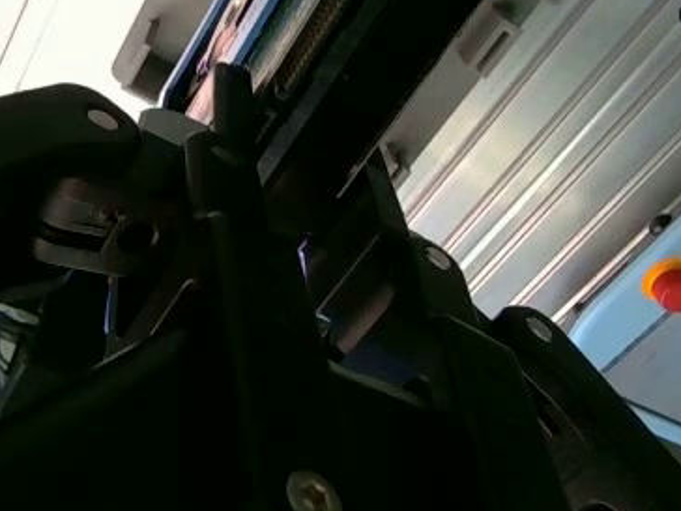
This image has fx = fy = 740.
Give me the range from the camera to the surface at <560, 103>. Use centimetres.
50.5 cm.
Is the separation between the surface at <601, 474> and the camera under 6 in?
Yes.
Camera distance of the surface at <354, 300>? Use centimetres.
13.2 cm.
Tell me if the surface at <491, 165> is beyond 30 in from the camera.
No.
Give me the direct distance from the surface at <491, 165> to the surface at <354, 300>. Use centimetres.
41.4 cm.
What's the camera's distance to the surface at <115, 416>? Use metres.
0.072 m.
